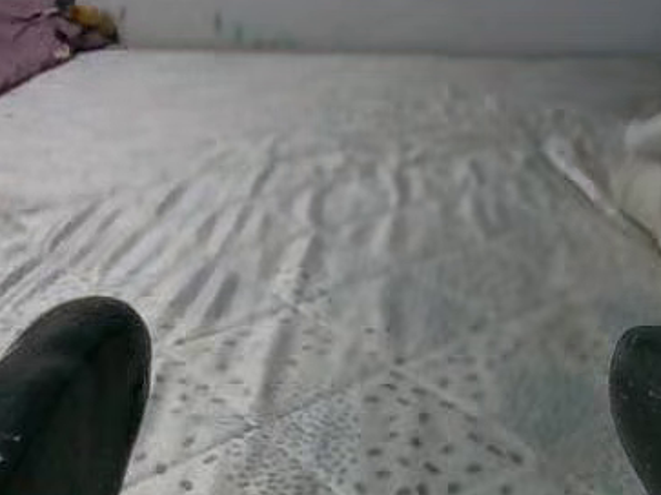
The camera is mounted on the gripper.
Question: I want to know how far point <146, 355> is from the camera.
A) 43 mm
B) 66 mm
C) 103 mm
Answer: C

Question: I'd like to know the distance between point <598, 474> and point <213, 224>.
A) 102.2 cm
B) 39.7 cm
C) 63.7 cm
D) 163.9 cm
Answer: B

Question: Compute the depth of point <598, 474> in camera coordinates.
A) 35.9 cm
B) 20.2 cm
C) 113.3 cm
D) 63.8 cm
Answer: A

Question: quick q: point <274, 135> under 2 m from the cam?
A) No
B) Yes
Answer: B

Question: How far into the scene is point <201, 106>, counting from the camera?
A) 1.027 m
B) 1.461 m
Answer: A

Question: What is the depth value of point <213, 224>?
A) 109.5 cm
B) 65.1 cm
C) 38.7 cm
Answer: B

